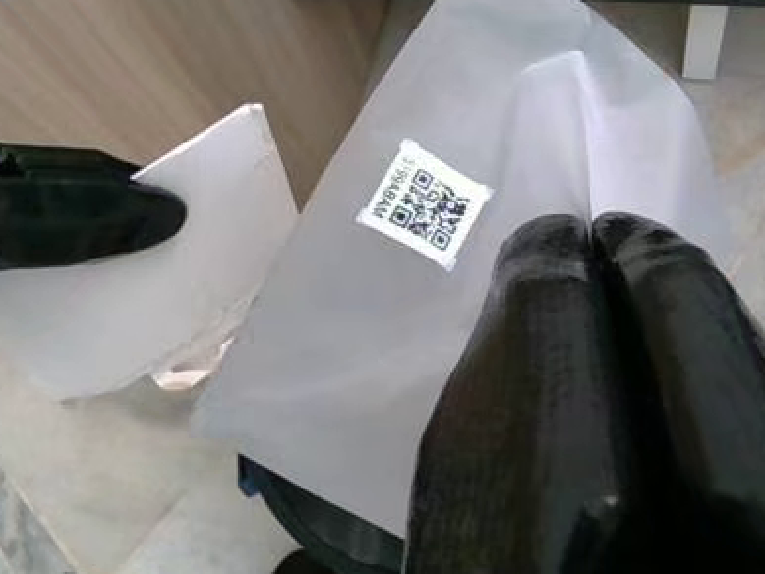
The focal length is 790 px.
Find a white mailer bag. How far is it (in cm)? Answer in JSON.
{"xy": [376, 348], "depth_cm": 11.6}
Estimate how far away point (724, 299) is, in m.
0.07
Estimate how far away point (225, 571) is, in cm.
72.5
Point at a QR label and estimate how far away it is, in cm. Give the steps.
Pixel: (423, 203)
Edge pixels: (382, 181), (471, 228)
Apparent size = √((471 − 382)² + (228 − 181)²) = 101 px
Real size ≈ 1.5 cm
Distance from the camera = focal length × real size / apparent size = 790 × 1.5 / 101 = 11.7 cm
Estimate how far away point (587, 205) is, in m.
0.12
